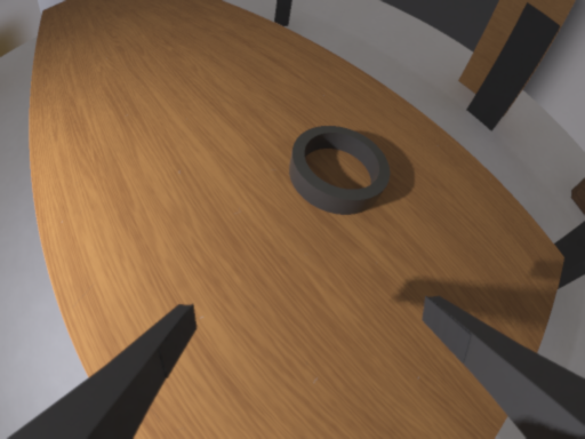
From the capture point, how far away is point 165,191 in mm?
247

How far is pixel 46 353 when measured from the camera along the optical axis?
665 mm

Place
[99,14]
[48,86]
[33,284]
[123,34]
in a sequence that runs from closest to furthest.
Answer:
[48,86]
[123,34]
[99,14]
[33,284]

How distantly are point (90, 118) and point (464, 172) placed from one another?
0.50 m

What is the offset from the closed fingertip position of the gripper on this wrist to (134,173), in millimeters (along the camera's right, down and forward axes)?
(-170, -90, 135)

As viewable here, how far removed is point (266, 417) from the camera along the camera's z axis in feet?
0.53

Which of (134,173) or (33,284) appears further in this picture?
(33,284)

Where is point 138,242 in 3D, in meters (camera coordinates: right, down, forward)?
(-0.131, 0.020, 0.216)

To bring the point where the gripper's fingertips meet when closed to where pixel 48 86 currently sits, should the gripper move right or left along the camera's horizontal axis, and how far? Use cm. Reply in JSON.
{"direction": "left", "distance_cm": 44.0}

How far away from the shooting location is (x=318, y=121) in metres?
0.33

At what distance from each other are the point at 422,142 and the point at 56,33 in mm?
936

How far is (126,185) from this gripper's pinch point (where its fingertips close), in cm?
22.7

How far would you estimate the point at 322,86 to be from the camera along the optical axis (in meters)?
0.38

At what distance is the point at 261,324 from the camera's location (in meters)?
0.20

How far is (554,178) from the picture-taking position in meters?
1.72

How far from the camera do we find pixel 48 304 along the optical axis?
29.95 inches

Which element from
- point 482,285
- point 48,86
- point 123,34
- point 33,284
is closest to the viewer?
point 482,285

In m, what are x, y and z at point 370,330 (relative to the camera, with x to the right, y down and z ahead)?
(0.062, 0.088, 0.205)

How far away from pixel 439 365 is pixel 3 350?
1.39m

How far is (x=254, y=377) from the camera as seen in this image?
0.18m

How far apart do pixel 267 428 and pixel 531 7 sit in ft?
7.95

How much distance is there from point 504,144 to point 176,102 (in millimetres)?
2393

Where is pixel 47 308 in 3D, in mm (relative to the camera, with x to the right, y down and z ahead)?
(-935, 338, 753)

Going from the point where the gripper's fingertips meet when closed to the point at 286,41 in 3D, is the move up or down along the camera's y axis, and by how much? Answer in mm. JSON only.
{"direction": "up", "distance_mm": 373}

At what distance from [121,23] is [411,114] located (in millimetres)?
678

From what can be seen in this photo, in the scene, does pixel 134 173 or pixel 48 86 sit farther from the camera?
pixel 48 86
